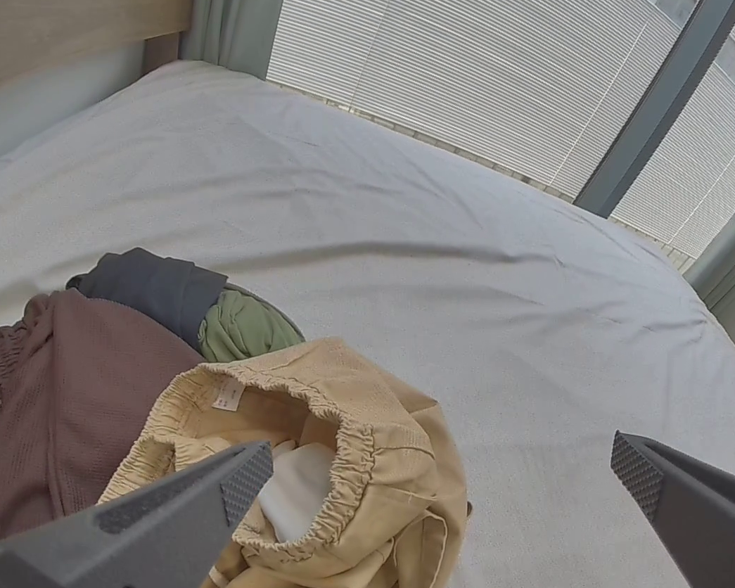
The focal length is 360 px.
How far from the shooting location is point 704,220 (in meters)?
1.237

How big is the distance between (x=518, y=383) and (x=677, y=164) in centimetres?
137.0

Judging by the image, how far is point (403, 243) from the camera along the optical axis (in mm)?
606

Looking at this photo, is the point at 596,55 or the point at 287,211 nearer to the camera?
the point at 287,211

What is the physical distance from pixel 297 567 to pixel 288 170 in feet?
2.041

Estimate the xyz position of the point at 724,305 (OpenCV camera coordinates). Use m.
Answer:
(1.872, 0.108, 1.369)

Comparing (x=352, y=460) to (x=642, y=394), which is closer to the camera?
(x=352, y=460)

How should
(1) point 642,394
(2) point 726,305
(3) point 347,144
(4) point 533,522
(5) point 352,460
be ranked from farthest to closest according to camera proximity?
1. (2) point 726,305
2. (3) point 347,144
3. (1) point 642,394
4. (4) point 533,522
5. (5) point 352,460

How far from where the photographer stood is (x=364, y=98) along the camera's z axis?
1.134 meters

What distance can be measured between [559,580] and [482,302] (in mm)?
405

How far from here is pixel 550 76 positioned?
40.78 inches

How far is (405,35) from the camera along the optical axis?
38.89 inches

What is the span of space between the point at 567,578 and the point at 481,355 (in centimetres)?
29.5

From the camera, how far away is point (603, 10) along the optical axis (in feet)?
2.779

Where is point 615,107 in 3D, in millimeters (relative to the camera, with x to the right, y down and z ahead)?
(932, -713, 1081)

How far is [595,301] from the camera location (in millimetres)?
705

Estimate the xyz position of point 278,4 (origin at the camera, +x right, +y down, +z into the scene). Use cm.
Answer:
(-28.4, -80.4, 85.2)

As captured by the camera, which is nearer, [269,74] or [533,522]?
[533,522]

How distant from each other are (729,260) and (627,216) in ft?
2.168

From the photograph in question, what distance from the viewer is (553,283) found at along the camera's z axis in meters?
0.695

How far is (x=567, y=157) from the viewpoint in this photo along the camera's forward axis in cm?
124.1

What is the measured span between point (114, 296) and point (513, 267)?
646mm

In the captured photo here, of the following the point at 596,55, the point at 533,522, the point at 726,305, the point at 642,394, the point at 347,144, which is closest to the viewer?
the point at 533,522
